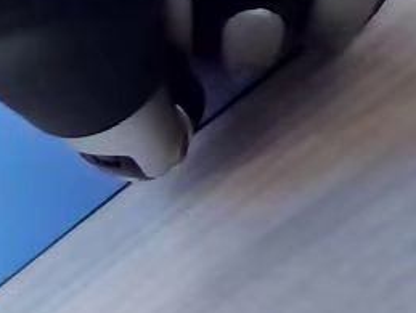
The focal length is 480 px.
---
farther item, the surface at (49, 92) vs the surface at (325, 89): The surface at (325, 89)
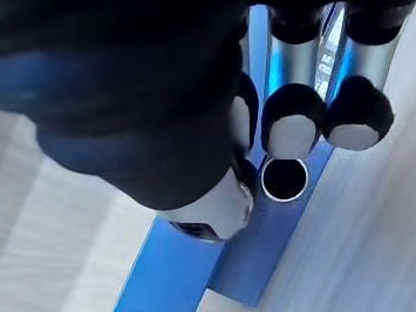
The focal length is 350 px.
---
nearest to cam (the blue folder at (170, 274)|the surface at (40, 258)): The blue folder at (170, 274)
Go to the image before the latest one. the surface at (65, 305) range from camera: 0.117 m
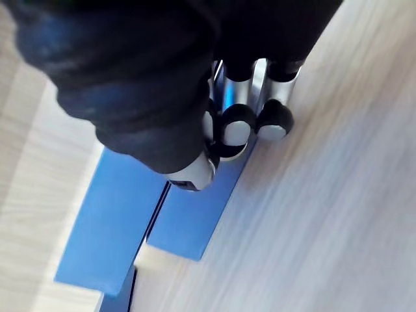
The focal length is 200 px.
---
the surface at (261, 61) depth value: 0.132 m
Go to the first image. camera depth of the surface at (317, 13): 0.110 m
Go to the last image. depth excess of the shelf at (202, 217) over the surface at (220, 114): 0.047 m
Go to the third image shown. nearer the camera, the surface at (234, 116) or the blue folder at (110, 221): The surface at (234, 116)
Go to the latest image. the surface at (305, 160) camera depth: 0.114 m
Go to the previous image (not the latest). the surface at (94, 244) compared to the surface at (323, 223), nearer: The surface at (323, 223)
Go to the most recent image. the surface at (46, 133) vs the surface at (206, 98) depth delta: 0.224 m
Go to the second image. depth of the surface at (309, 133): 0.118 m
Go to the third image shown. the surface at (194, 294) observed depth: 0.165 m
